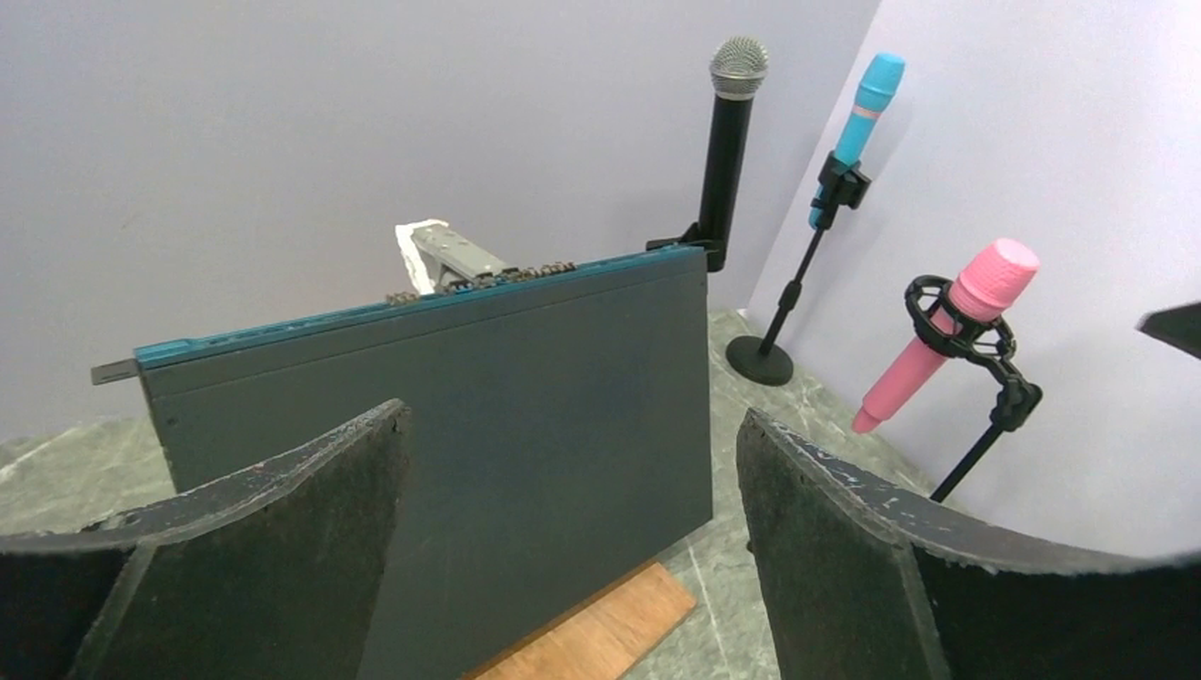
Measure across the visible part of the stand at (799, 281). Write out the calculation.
True span ≈ 33.7 cm
Edge pixels: (751, 378), (858, 163)
Span in the image = √((858 - 751)² + (378 - 163)²) = 240 px
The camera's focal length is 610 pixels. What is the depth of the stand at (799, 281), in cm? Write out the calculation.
Distance from the camera = focal length × true span / span in the image = 610 × 33.7 / 240 = 85.7 cm
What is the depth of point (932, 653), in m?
0.07
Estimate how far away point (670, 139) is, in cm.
79.5
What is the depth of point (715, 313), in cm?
106.3
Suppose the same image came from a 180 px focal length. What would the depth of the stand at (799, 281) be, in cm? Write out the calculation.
Distance from the camera = focal length × true span / span in the image = 180 × 33.7 / 240 = 25.3 cm
